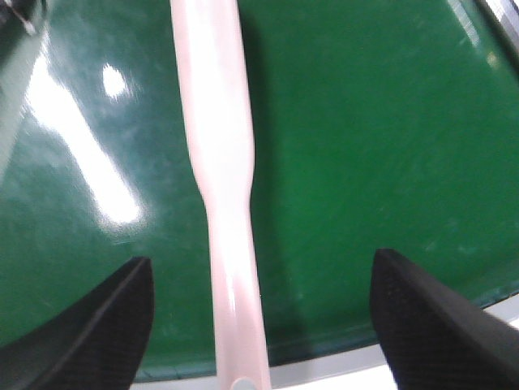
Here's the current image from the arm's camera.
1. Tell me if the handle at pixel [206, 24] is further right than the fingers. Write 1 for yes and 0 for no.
0
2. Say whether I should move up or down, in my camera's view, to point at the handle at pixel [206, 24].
Up.
